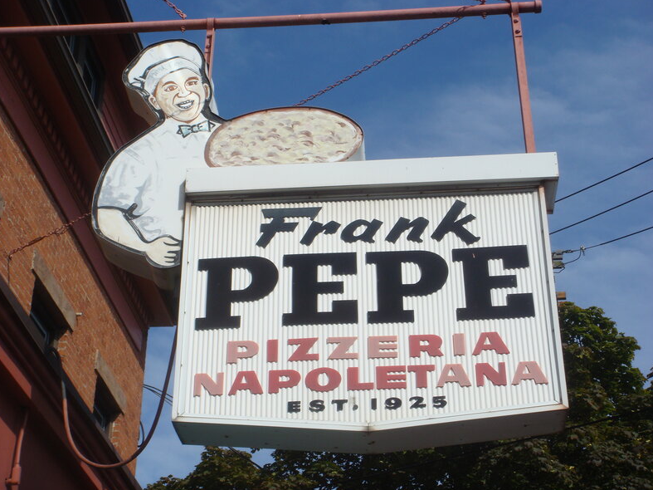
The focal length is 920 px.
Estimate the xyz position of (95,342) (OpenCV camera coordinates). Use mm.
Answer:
(-2845, 1203, 11359)

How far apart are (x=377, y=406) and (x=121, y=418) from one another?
707 centimetres

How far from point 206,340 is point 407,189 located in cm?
187

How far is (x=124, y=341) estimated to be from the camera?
41.2ft

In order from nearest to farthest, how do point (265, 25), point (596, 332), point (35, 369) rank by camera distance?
1. point (265, 25)
2. point (35, 369)
3. point (596, 332)

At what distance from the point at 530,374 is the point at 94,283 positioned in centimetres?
696

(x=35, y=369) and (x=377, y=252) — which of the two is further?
(x=35, y=369)

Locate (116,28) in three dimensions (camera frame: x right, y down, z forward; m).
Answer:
(-1.61, -1.66, 7.06)

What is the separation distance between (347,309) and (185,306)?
112 cm

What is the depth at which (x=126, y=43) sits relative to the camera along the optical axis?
13.2 meters

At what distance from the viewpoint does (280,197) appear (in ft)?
22.6

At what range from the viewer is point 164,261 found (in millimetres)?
6769

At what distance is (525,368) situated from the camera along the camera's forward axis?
5958 millimetres

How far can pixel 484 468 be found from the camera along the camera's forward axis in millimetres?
19209

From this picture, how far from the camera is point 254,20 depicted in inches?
276

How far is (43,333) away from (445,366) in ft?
18.5

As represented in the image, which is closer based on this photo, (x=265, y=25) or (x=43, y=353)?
(x=265, y=25)

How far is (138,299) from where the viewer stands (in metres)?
13.2

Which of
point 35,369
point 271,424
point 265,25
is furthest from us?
point 35,369

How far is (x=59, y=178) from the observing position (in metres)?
10.5

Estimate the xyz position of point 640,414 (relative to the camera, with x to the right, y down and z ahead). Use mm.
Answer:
(6995, 3756, 20491)

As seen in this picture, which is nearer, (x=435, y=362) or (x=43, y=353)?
(x=435, y=362)

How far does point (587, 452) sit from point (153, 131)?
1458cm
